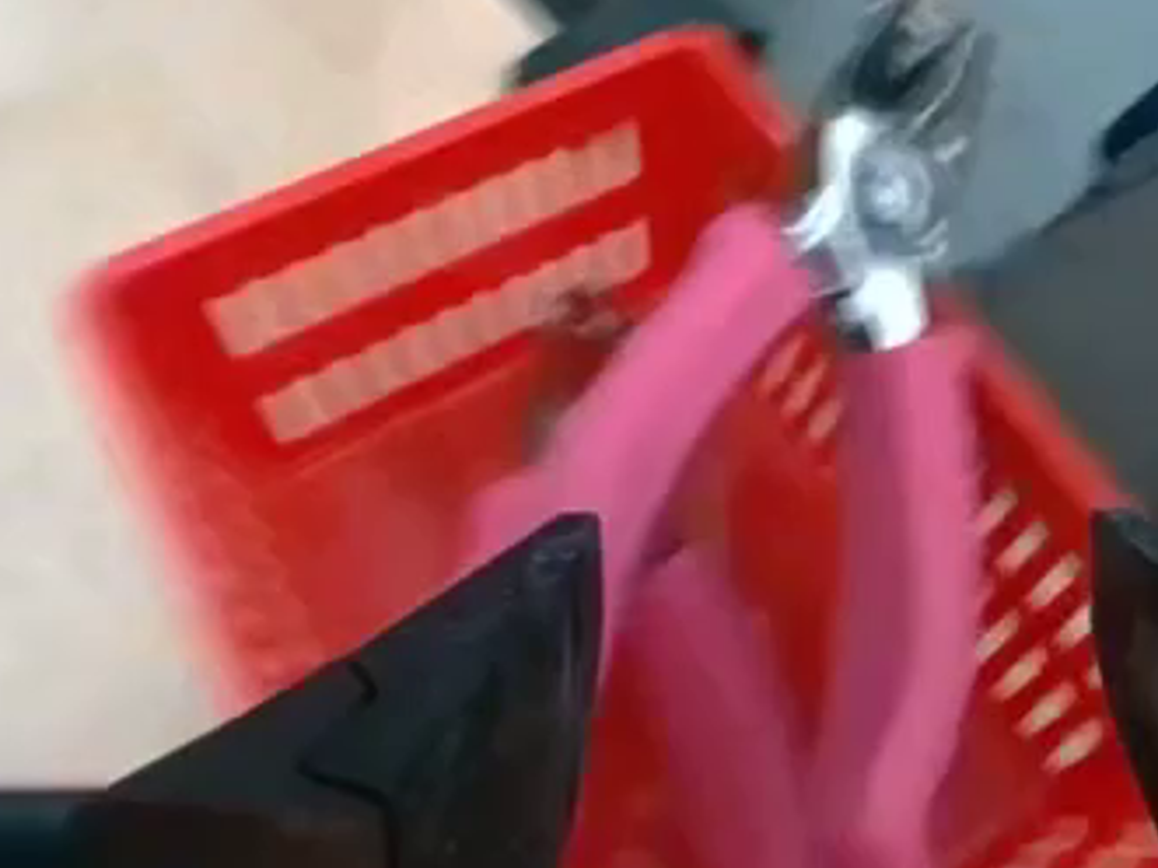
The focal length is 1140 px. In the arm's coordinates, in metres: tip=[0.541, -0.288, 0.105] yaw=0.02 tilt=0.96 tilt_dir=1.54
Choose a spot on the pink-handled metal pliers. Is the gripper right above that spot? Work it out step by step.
Pink-handled metal pliers: pixel (806, 810)
Going straight down, the gripper lands at: (780, 716)
Error right in the picture ≈ 0.003 m
Error up in the picture ≈ -0.013 m
Picture right, in the arm's axes = (cos(yaw), sin(yaw)) = (cos(0.02), sin(0.02)) = (1.000, 0.020)
Picture up, in the arm's axes = (-sin(yaw), cos(yaw)) = (-0.020, 1.000)
Move = error right × picture right + error up × picture up = 0.003 × (1.000, 0.020) + (-0.013) × (-0.020, 1.000) = (0.003, -0.013) m
Target = tip + move = (0.541, -0.288) + (0.003, -0.013) = (0.544, -0.301) m
Distance to move = √(0.003² + (-0.013)²) = 0.013 m
Lined up (within 0.02 m)? 0.013 < 0.02, so yes
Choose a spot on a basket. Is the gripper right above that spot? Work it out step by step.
Basket: pixel (316, 344)
Going straight down, the gripper lands at: (780, 716)
Error right in the picture ≈ -0.071 m
Error up in the picture ≈ 0.053 m
Picture right, in the arm's axes = (cos(yaw), sin(yaw)) = (cos(0.02), sin(0.02)) = (1.000, 0.020)
Picture up, in the arm's axes = (-sin(yaw), cos(yaw)) = (-0.020, 1.000)
Move = error right × picture right + error up × picture up = -0.071 × (1.000, 0.020) + 0.053 × (-0.020, 1.000) = (-0.072, 0.052) m
Target = tip + move = (0.541, -0.288) + (-0.072, 0.052) = (0.469, -0.236) m
Distance to move = √((-0.072)² + 0.052²) = 0.089 m
Lined up (within 0.02 m)? 0.089 ≥ 0.02, so no
